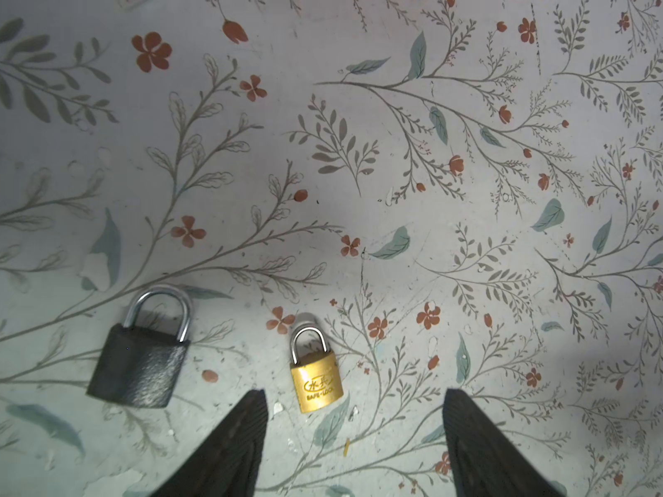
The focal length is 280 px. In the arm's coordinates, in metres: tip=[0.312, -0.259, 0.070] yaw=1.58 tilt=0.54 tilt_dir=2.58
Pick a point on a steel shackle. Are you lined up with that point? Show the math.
Steel shackle: at (311, 329)
Going straight down, the gripper lands at: (315, 338)
Error right in the image ≈ -0.003 m
Error up in the image ≈ 0.006 m
Image right, in the arm's axes = (cos(yaw), sin(yaw)) = (cos(1.58), sin(1.58)) = (-0.009, 1.000)
Image up, in the arm's axes = (-sin(yaw), cos(yaw)) = (-1.000, -0.009)
Move = error right * image right + error up * image up = -0.003 * (-0.009, 1.000) + 0.006 * (-1.000, -0.009) = (-0.006, -0.003) m
New position = tip + move = (0.312, -0.259) + (-0.006, -0.003) = (0.306, -0.262) m
Distance to move = sqrt((-0.006)^2 + (-0.003)^2) = 0.007 m
Lined up (within 0.02 m)? 0.007 < 0.02, so yes
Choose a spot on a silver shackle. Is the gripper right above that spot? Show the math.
Silver shackle: at (186, 313)
Going straight down, the gripper lands at: (315, 338)
Error right in the image ≈ -0.063 m
Error up in the image ≈ 0.021 m
Image right, in the arm's axes = (cos(yaw), sin(yaw)) = (cos(1.58), sin(1.58)) = (-0.009, 1.000)
Image up, in the arm's axes = (-sin(yaw), cos(yaw)) = (-1.000, -0.009)
Move = error right * image right + error up * image up = -0.063 * (-0.009, 1.000) + 0.021 * (-1.000, -0.009) = (-0.020, -0.063) m
New position = tip + move = (0.312, -0.259) + (-0.020, -0.063) = (0.292, -0.322) m
Distance to move = sqrt((-0.020)^2 + (-0.063)^2) = 0.066 m
Lined up (within 0.02 m)? 0.066 >= 0.02, so no
